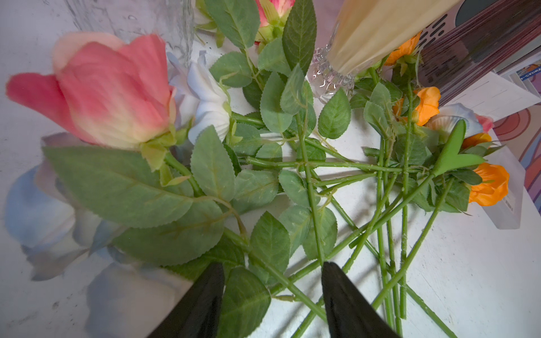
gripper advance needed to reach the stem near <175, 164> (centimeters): 3.7
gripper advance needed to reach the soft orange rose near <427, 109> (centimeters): 24.1
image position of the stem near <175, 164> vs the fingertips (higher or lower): higher
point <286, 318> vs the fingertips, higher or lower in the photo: lower
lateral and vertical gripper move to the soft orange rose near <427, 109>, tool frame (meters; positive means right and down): (0.246, -0.028)
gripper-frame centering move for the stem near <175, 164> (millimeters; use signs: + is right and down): (-56, -39)
